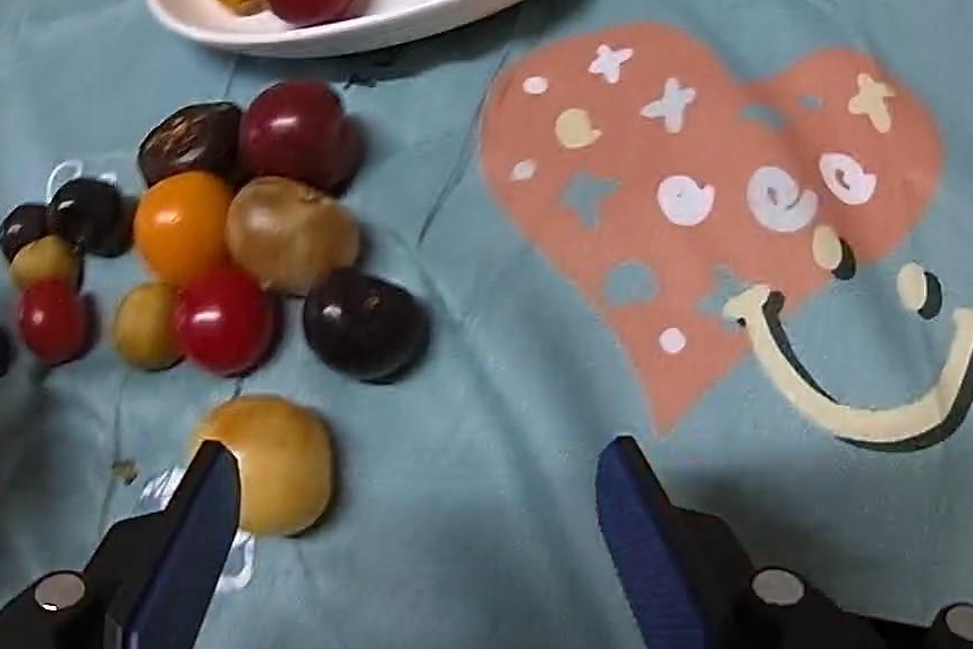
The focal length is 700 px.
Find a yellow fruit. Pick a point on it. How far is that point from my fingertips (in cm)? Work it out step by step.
Where the fingertips would meet: pixel (429, 467), depth ≈ 12.9 cm
Yellow fruit: pixel (277, 443), depth ≈ 16.3 cm
Forward = object depth - fingertip depth = 16.3 - 12.9 = 3.4 cm
Right of the fingertips ≈ -3.6 cm
Down from the fingertips ≈ 0.4 cm
Straight-line distance = sqrt(forward^2 + right^2 + down^2) = sqrt(3.4^2 + (-3.6)^2 + 0.4^2) = 5.0 cm
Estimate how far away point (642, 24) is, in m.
0.230
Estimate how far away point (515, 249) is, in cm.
19.9
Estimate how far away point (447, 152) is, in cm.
22.8
